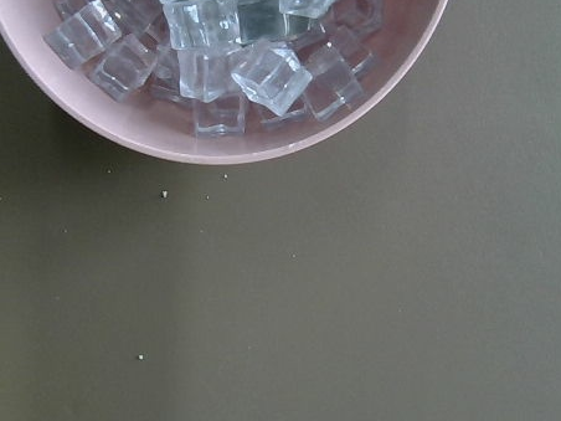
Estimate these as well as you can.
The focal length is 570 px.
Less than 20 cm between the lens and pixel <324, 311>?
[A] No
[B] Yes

[A] No

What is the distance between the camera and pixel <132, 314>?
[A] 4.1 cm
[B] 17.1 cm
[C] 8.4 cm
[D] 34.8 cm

[D] 34.8 cm

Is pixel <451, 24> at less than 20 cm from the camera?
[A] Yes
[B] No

[B] No

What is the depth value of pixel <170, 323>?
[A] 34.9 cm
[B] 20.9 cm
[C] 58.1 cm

[A] 34.9 cm

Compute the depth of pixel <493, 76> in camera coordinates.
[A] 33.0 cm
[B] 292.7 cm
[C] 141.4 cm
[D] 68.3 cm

[A] 33.0 cm

